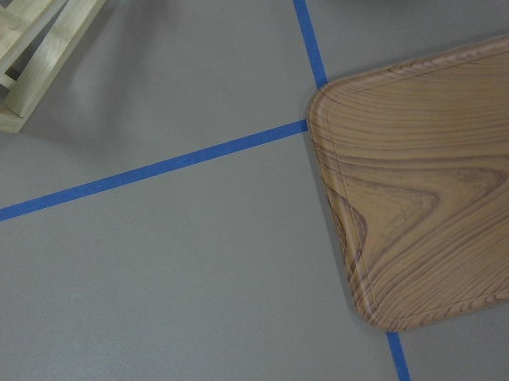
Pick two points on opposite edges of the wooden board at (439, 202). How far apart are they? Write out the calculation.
True span ≈ 21.3 cm
Opposite edges: (403, 63), (468, 310)
Span in pixels = √((468 − 403)² + (310 − 63)²) = 255 px
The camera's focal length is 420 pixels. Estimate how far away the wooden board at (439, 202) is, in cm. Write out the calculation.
Depth = focal length × true span / span in pixels = 420 × 21.3 / 255 = 35.1 cm
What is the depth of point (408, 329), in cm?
35.8
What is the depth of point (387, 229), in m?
0.345
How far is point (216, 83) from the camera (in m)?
0.351
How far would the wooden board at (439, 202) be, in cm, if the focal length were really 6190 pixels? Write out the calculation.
Depth = focal length × true span / span in pixels = 6190 × 21.3 / 255 = 517.0 cm
